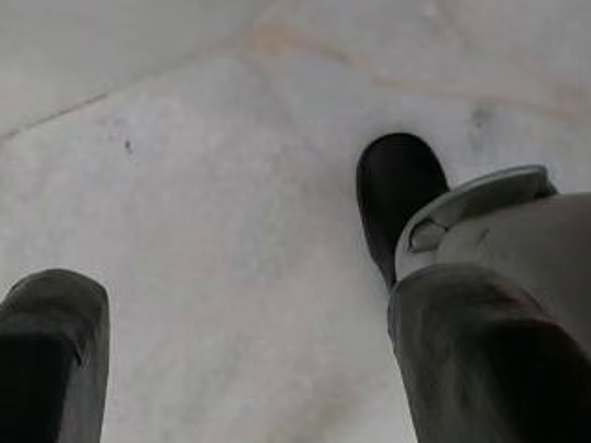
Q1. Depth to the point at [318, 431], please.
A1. 64.2 cm.

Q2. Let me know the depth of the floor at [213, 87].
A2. 62.3 cm.

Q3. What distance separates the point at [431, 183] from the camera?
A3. 59.6 cm.

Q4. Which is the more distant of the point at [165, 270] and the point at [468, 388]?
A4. The point at [165, 270].

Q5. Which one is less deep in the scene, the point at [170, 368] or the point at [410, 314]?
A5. The point at [410, 314].

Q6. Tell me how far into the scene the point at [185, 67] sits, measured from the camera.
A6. 62.1 cm.

